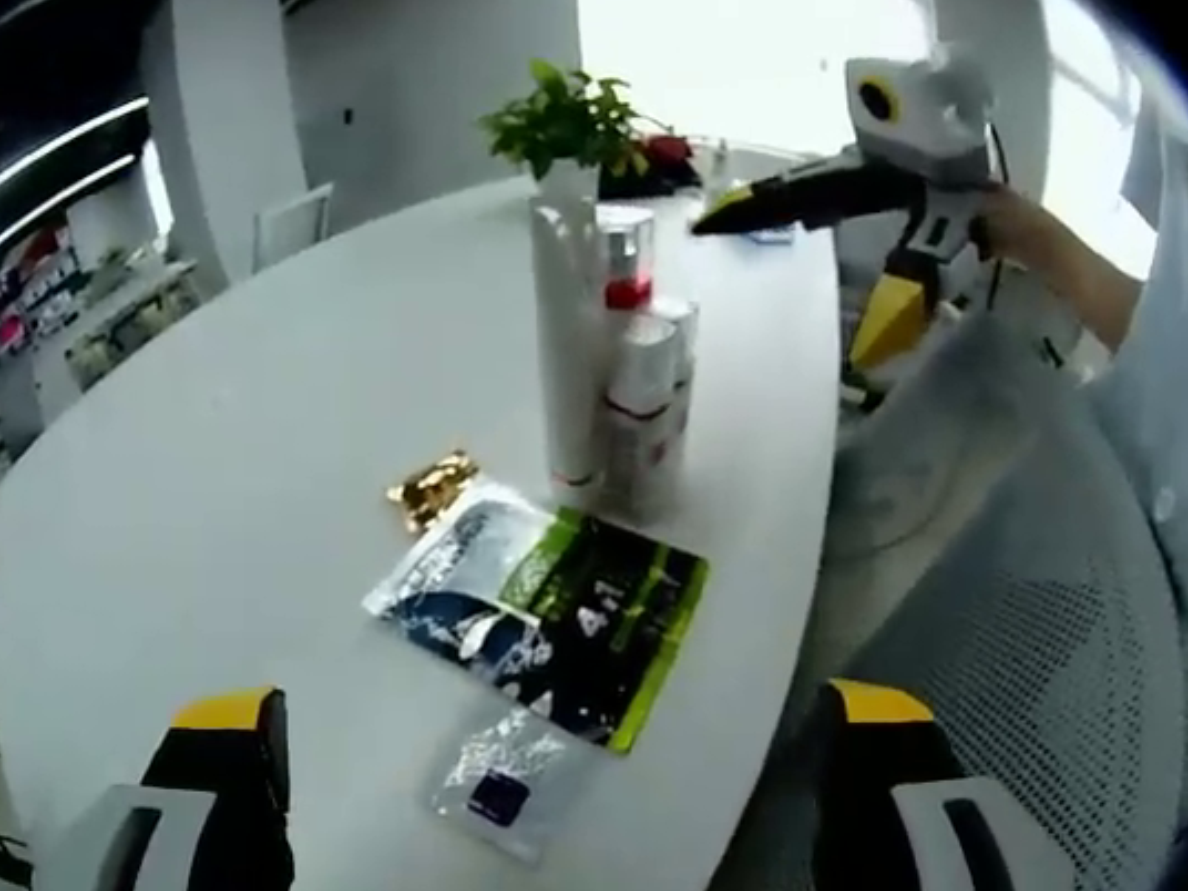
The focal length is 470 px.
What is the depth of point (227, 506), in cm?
31.9
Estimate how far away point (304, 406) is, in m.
0.409
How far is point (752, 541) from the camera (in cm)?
25.9
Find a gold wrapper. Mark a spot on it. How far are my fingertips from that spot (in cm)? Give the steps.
Where the fingertips would meet: pixel (526, 674), depth ≈ 12.4 cm
Gold wrapper: pixel (428, 490), depth ≈ 30.9 cm
Forward = object depth - fingertip depth = 30.9 - 12.4 = 18.5 cm
Right of the fingertips ≈ -6.9 cm
Down from the fingertips ≈ -5.2 cm
Straight-line distance = √(forward² + right² + down²) = √(18.5² + (-6.9)² + (-5.2)²) = 20.4 cm
